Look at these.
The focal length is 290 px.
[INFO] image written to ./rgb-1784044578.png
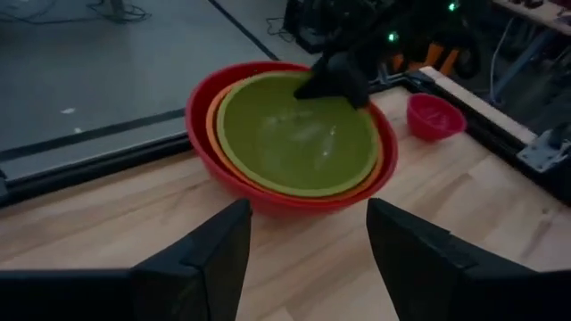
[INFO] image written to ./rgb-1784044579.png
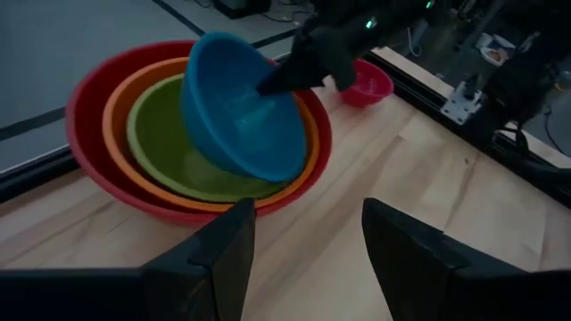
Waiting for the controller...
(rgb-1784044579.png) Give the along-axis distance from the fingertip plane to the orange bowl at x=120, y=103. Approx. 20.3 cm.
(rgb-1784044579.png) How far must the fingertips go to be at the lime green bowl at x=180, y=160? 27.1 cm in a straight line.
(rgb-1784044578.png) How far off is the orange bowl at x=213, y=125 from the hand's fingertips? Around 25.4 cm, I'd say.
